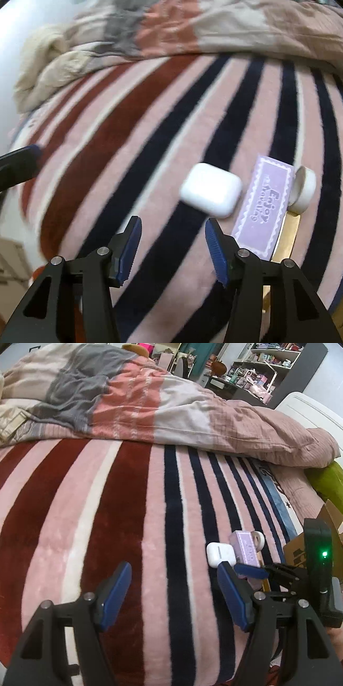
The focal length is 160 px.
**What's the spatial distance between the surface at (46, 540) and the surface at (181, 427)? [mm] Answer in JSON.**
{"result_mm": 380}

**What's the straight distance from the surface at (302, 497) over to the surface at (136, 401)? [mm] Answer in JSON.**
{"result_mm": 630}

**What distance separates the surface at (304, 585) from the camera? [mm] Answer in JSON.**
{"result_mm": 137}

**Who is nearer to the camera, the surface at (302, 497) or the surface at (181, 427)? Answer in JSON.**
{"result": "surface at (181, 427)"}

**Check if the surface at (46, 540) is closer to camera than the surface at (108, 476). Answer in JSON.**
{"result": true}

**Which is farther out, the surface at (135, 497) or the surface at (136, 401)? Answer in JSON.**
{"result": "surface at (136, 401)"}

